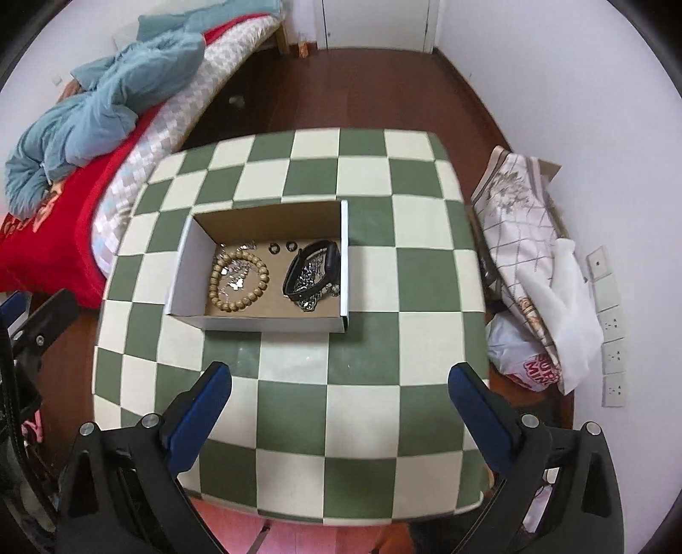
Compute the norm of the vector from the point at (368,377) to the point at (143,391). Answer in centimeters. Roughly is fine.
roughly 30 cm
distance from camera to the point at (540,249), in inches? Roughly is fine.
roughly 21 in
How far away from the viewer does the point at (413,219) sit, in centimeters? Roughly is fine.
roughly 32 cm
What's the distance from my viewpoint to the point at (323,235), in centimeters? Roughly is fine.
roughly 31 cm
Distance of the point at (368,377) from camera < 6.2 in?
no
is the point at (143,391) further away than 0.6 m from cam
no
